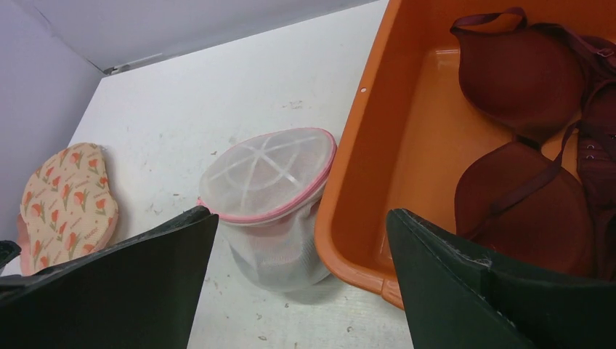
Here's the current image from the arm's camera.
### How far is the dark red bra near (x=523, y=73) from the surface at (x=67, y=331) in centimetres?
About 42.4 cm.

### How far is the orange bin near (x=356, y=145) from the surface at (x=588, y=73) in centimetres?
About 25.9 cm.

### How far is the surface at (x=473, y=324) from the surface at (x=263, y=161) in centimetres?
About 28.3 cm.

